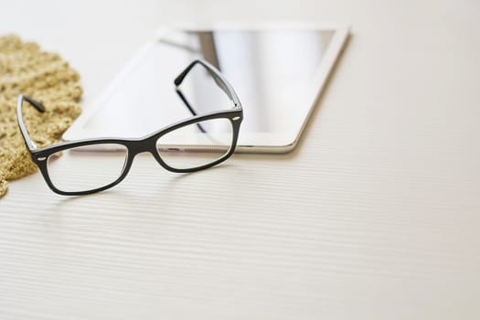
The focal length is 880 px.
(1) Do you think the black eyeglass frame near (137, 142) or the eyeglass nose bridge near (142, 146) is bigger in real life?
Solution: The black eyeglass frame.
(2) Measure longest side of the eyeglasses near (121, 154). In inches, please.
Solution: 5.4 in.
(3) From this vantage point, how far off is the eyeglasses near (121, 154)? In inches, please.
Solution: 23.6 in.
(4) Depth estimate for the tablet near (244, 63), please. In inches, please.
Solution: 26.6 in.
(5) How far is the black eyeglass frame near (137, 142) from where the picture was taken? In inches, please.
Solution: 22.2 in.
